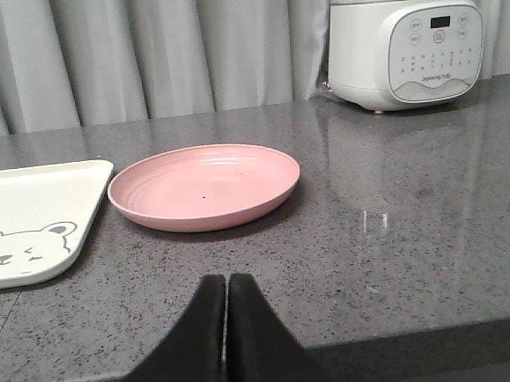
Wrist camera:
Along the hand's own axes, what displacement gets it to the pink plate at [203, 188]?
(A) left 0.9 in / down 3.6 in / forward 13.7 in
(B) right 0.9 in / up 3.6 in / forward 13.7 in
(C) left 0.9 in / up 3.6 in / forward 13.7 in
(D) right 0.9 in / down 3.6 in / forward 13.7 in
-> (A) left 0.9 in / down 3.6 in / forward 13.7 in
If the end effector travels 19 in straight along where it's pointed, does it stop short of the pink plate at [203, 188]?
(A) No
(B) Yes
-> (A) No
